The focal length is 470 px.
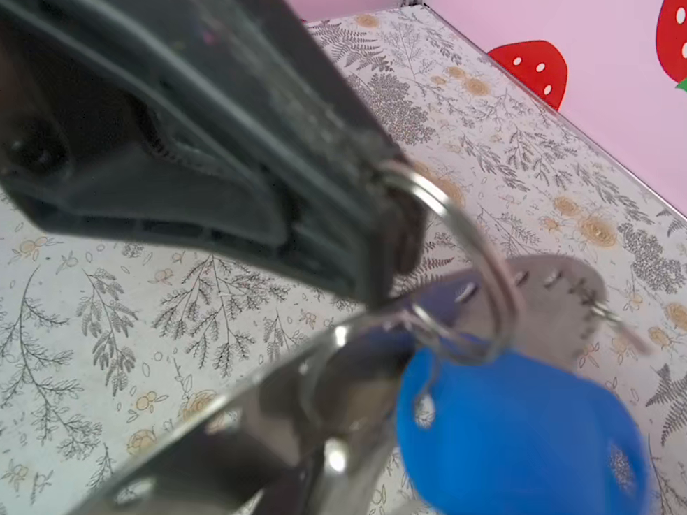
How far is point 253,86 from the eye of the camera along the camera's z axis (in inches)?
1.92

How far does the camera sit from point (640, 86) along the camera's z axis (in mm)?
528

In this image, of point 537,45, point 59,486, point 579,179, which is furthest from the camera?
point 537,45

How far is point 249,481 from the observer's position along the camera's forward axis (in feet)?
0.258

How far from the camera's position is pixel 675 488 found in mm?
349

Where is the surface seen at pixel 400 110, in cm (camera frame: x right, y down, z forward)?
(7.5, -17.8, 58.3)

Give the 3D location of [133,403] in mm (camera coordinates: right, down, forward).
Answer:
(-143, 91, 361)

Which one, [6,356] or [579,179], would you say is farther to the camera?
[579,179]

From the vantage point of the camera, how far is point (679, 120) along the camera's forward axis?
1.653 feet

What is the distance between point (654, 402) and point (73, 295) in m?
0.476

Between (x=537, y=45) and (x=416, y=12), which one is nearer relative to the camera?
(x=537, y=45)

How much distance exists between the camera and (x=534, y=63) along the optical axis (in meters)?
0.648

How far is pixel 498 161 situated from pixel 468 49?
25.0 cm

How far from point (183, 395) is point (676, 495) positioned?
1.180 ft

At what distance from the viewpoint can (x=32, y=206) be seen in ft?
0.305

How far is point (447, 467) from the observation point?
0.066 metres

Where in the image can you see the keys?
(521, 448)

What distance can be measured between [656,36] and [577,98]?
5.08 inches
